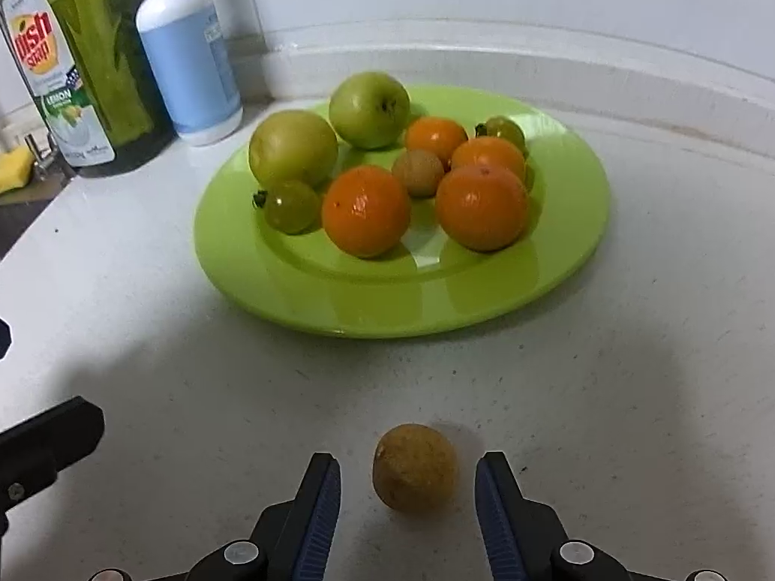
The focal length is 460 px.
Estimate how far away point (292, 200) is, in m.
0.216
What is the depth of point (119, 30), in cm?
24.1
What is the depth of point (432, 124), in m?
0.235
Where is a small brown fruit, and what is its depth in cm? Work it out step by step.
Pixel: (415, 465)
Endpoints: (415, 423), (415, 516)
Size in pixels = 516 - 423 = 93 px
True size: about 2.9 cm
Depth = focal length * true size / size in pixels = 460 * 2.9 / 93 = 14.3 cm
